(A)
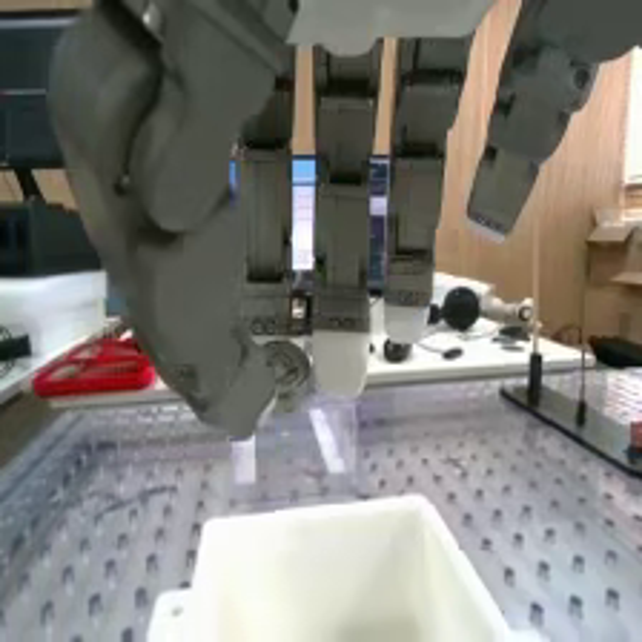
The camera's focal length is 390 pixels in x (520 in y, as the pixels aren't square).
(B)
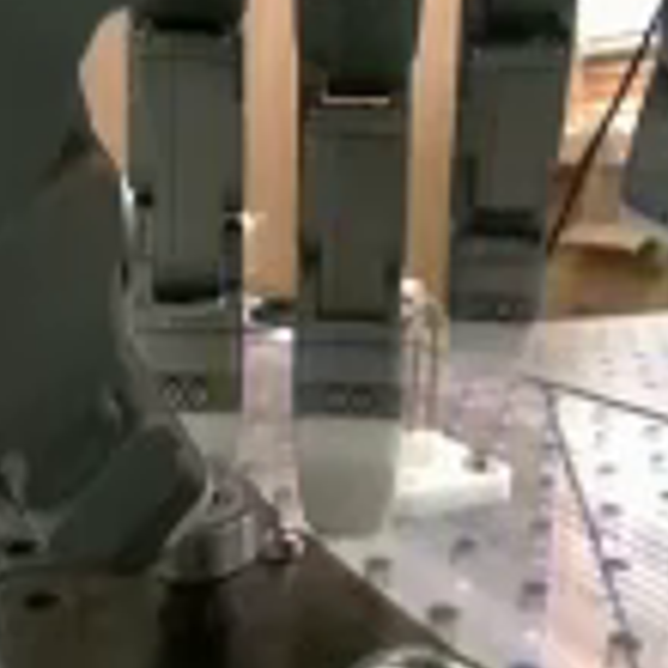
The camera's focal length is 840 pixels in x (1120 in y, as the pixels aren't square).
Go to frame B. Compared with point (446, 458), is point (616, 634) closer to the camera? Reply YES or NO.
YES.

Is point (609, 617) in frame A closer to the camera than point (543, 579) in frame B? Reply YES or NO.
NO.

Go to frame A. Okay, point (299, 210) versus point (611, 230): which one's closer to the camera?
Point (299, 210).

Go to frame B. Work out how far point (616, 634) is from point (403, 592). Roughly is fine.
About 43 mm.

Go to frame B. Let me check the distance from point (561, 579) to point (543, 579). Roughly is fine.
About 4 mm.

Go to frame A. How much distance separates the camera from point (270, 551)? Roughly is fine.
About 182 mm.

